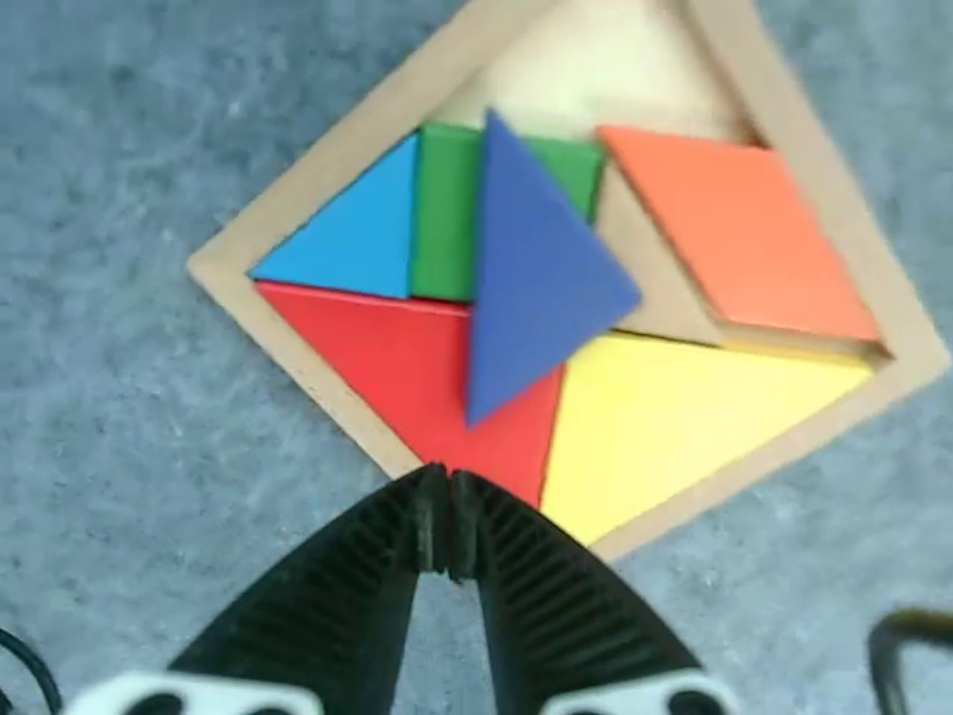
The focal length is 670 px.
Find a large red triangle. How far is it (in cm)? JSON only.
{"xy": [398, 350], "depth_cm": 14.9}
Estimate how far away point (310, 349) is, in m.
0.151
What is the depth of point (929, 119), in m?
0.136
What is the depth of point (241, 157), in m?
0.142
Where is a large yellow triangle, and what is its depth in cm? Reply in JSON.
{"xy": [657, 413], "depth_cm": 15.3}
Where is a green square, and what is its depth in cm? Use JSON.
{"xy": [451, 149], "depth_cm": 13.1}
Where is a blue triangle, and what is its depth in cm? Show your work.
Pixel: (554, 289)
Edges: (477, 267), (630, 278)
Apparent size = √((630 − 477)² + (278 − 267)²) = 153 px
Actual size ≈ 3.1 cm
Depth = focal length × actual size / apparent size = 670 × 3.1 / 153 = 13.6 cm
